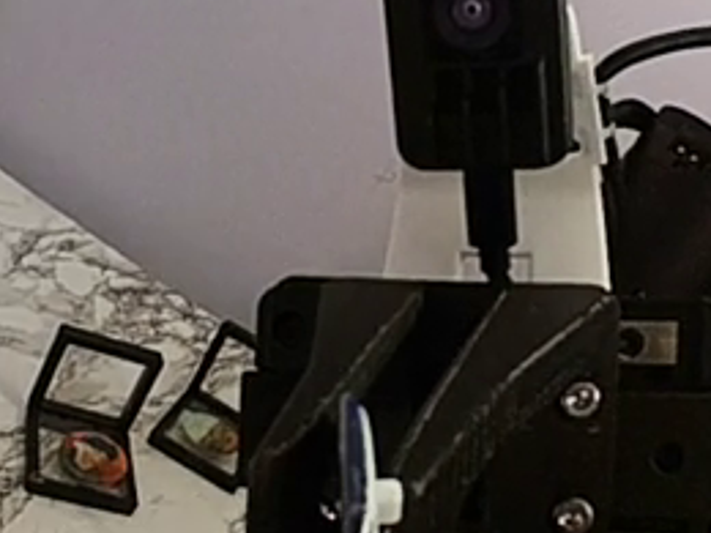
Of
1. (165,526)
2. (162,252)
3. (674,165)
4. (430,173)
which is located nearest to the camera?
(430,173)

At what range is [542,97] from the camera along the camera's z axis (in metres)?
0.18

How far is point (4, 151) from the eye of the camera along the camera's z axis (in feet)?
2.89

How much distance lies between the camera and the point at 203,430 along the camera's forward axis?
63.7cm

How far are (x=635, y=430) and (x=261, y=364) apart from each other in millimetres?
81

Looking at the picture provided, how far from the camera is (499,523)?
159 mm

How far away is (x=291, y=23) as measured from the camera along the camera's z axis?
76.9 centimetres

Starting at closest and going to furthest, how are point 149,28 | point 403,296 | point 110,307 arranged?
1. point 403,296
2. point 110,307
3. point 149,28

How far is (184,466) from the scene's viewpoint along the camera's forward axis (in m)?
0.61

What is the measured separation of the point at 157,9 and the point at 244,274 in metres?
0.25

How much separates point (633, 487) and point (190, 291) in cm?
71.2

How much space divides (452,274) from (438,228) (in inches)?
0.42

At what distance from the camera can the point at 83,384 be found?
632 millimetres

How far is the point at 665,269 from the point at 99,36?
693mm

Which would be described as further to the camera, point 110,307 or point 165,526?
point 110,307

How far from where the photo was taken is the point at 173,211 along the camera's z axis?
2.765 ft

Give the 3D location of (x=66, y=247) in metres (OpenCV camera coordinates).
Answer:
(-0.251, -0.013, 0.781)

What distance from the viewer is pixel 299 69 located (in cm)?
77.7

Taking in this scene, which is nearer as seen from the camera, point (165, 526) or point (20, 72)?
point (165, 526)

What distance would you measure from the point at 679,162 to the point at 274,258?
0.60 m

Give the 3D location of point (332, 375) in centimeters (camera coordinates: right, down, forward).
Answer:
(-0.4, 1.7, 14.3)

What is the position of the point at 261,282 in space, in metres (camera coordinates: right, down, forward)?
(-0.085, 0.015, 0.838)
